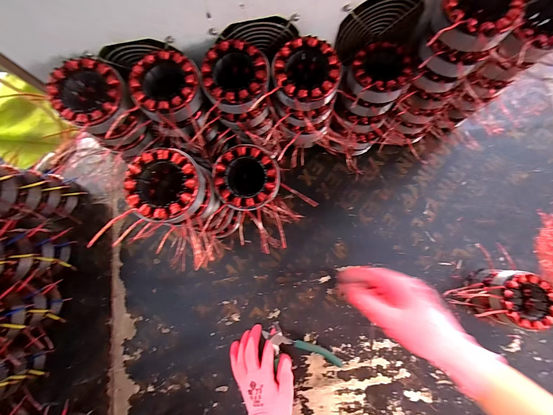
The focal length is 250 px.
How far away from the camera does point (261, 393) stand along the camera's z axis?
414mm

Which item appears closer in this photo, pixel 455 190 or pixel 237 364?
pixel 237 364

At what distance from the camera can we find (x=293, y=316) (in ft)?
1.577

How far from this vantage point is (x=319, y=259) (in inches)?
19.63

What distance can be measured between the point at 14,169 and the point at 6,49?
20.1 cm

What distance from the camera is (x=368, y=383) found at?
45.4 cm

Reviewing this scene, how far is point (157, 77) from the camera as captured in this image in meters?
0.338

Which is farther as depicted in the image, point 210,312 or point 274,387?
point 210,312

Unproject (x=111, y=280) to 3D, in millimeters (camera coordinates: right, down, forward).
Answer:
(-319, 142, 494)

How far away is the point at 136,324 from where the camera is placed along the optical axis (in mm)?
479

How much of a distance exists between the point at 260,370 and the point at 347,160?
418 millimetres

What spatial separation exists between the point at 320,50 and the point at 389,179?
30.0 cm

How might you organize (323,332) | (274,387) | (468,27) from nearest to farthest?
(468,27) → (274,387) → (323,332)

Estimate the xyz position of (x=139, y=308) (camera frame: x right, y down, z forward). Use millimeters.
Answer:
(-262, 192, 486)

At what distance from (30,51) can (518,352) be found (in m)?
0.869

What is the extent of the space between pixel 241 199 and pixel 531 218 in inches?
21.89

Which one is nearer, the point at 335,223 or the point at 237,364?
the point at 237,364

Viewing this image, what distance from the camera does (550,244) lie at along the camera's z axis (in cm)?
47.7

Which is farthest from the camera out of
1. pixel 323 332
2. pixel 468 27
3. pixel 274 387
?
pixel 323 332

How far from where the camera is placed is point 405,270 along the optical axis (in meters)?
0.490

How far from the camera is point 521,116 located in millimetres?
529

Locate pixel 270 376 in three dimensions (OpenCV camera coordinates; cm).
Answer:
(-0.9, 28.2, 42.4)

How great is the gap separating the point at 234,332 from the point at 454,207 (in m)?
0.492
